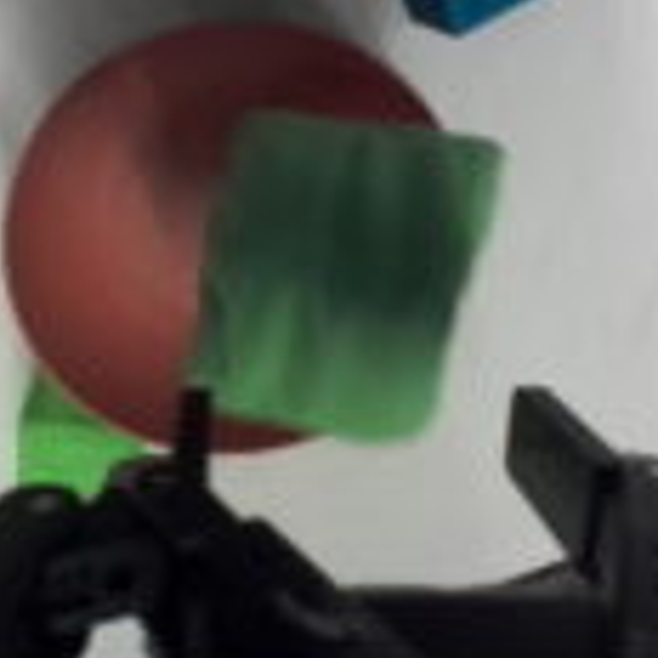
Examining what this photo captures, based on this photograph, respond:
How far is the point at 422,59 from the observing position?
296 millimetres

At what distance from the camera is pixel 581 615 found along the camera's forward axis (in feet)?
0.29

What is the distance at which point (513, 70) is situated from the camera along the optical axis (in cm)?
30.6

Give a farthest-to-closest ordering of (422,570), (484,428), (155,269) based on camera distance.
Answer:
(422,570), (484,428), (155,269)

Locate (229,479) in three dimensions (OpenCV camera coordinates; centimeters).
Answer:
(-5.7, 8.5, 38.6)

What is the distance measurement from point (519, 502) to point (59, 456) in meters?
0.27

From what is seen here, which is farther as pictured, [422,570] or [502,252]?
[422,570]

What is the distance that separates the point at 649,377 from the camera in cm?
40.1

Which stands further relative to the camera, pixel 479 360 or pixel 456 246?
pixel 479 360

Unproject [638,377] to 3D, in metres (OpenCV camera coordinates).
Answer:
(0.168, 0.026, 0.400)

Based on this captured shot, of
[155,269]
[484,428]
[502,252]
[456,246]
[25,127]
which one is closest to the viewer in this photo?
[456,246]

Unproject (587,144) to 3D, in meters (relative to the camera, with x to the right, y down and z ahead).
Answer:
(0.116, -0.085, 0.329)

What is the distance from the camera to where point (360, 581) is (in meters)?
0.44

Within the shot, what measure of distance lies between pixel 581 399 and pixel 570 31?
197 mm

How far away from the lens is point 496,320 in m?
0.37

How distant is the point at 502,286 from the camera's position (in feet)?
1.17

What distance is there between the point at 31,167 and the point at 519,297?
0.24m

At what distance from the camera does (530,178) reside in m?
0.33

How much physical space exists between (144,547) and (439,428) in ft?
1.01

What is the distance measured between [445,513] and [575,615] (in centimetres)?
34.8

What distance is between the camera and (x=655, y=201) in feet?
1.15

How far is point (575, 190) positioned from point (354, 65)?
0.15 meters
